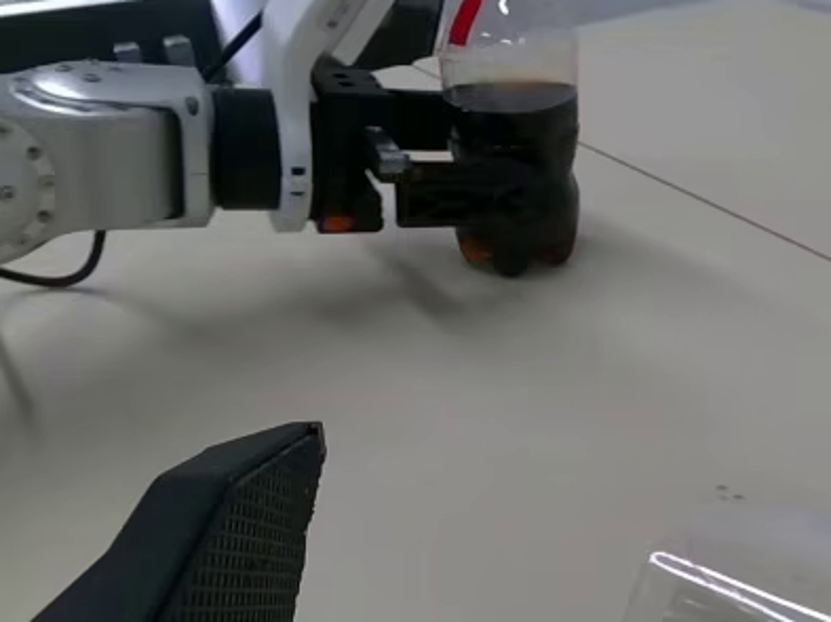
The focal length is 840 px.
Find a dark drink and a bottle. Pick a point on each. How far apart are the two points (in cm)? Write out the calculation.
Dark drink: at (524, 121), depth ~ 35.7 cm
Bottle: at (511, 47), depth ~ 34.2 cm
Difference across the image ~ 2.7 cm
Depth difference = 35.7 - 34.2 = 1.5 cm
Distance = sqrt(difference across the image**2 + depth difference**2) = sqrt(2.7**2 + 1.5**2) = 3.1 cm
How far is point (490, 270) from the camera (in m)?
0.415
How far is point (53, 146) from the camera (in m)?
0.302
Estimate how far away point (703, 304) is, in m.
0.382
